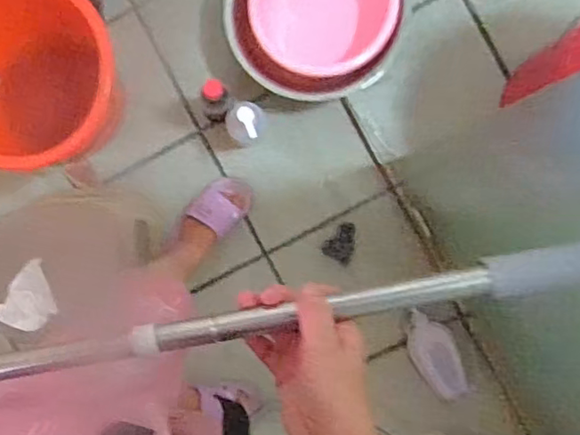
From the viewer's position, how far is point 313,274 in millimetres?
1294

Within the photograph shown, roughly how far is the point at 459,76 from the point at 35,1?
87.1 cm

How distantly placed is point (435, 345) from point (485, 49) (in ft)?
1.983

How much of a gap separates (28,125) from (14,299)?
29.8 cm

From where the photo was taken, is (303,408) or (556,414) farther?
(556,414)

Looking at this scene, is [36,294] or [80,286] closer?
[36,294]

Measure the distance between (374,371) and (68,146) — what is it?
0.867 meters

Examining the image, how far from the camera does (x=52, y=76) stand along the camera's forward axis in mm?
938

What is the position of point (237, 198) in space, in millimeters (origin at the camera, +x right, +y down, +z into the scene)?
(-116, -37, 1216)

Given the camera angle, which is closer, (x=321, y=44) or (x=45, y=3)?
(x=45, y=3)

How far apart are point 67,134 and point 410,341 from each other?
0.779 meters

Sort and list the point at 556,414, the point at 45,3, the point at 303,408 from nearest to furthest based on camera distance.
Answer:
the point at 303,408 → the point at 45,3 → the point at 556,414

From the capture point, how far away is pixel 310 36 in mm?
1257

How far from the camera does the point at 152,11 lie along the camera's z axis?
1.252 m

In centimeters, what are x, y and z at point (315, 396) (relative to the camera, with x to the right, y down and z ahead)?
(1.5, 12.1, 39.9)

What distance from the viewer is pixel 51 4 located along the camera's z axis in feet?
3.017

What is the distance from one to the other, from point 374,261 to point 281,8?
55.1cm

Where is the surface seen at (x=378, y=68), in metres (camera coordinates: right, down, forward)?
(0.157, -0.280, 1.172)

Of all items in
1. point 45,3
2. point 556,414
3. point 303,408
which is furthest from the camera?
point 556,414

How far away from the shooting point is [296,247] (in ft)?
4.242

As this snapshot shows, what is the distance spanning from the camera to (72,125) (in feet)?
3.104

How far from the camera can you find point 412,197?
4.063ft

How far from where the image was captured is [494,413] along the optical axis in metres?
1.319
